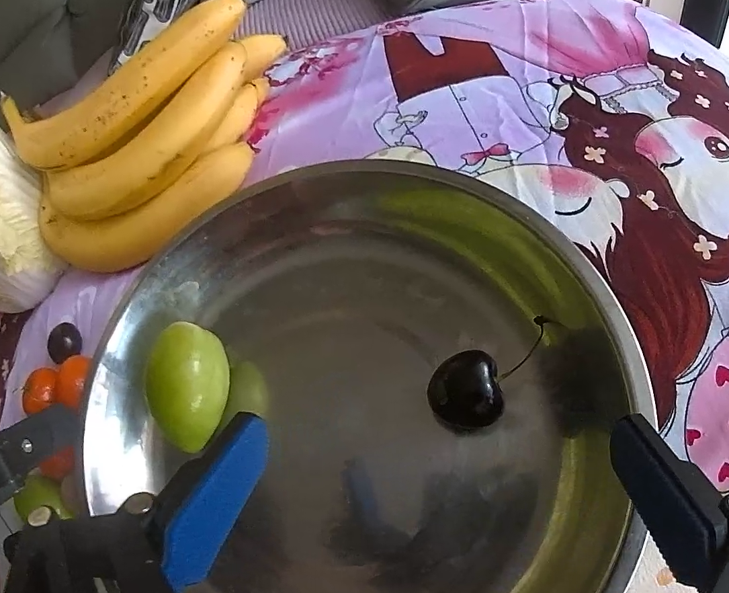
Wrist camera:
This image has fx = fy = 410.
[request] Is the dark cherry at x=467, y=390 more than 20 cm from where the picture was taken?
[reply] no
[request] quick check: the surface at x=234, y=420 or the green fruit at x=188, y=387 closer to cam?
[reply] the surface at x=234, y=420
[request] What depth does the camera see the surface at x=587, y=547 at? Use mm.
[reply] 99 mm
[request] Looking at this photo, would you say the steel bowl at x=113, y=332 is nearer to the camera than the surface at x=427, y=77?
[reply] yes
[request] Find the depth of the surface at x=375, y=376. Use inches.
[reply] 6.6 in
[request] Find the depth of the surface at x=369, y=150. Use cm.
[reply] 23.4 cm
